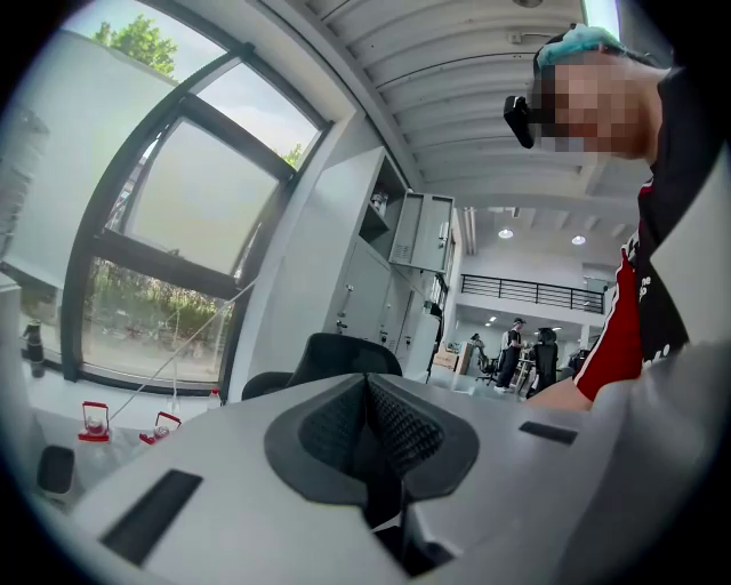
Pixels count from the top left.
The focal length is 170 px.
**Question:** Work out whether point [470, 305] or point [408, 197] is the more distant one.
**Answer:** point [470, 305]

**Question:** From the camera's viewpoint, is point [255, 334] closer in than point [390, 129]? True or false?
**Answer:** true

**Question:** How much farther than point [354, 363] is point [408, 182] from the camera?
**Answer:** ~52.9in

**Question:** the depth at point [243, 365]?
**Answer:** ~30.3in

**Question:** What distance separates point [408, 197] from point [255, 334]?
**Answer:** ~42.4in

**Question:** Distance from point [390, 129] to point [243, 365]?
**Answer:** ~83.8in

